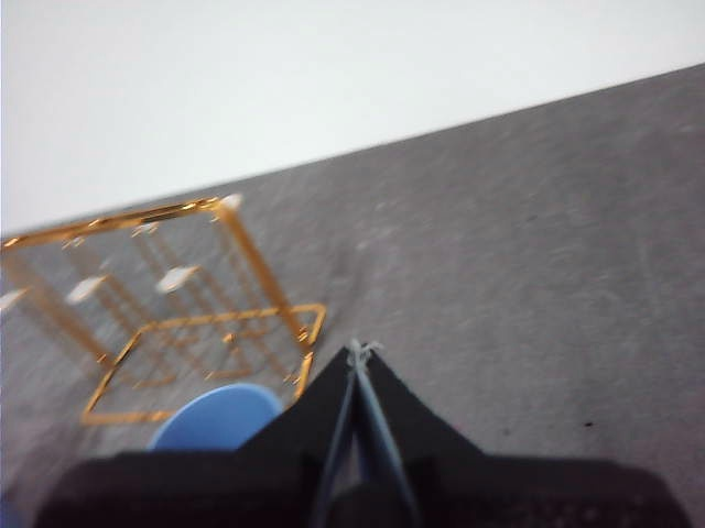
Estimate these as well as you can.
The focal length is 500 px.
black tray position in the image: no black tray in this image
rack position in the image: [266, 276]
